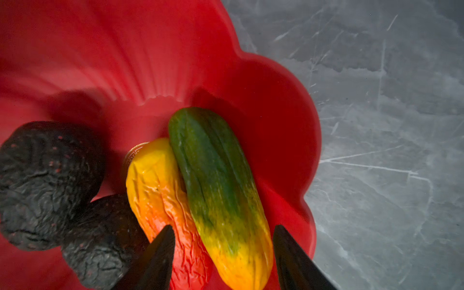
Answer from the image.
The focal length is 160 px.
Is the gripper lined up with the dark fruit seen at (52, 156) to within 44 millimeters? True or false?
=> False.
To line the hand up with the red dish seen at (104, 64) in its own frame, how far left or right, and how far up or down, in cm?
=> It's 8 centimeters to the left and 8 centimeters up.
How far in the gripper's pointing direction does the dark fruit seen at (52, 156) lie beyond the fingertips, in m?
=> About 0.02 meters, forward only.
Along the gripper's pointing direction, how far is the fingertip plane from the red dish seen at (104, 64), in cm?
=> I'd say 6 centimeters.
